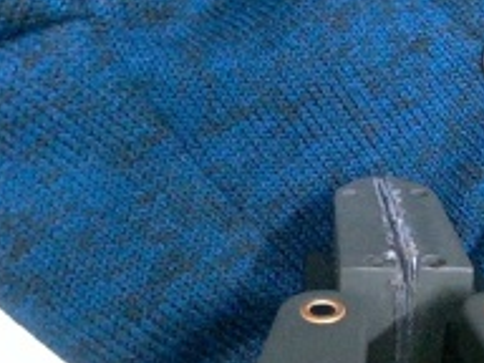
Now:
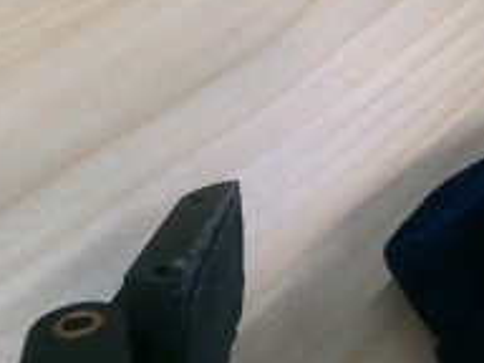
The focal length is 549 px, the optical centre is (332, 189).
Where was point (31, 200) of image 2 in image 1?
out of view
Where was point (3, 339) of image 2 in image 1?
out of view
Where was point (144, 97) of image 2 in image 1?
out of view
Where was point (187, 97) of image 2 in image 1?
out of view
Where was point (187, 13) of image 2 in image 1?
out of view
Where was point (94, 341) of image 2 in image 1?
on the gripper
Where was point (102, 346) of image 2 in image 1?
on the gripper
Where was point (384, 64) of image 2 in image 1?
out of view
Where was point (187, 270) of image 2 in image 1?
on the gripper
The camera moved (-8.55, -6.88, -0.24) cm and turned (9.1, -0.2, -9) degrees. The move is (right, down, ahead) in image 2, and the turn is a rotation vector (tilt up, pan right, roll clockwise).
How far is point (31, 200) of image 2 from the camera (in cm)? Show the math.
Match in image 1: out of view, so can't triangulate
Depth by eye ≈ 12.9 cm
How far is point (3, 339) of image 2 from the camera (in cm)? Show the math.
Match in image 1: out of view, so can't triangulate
Depth by eye ≈ 11.7 cm
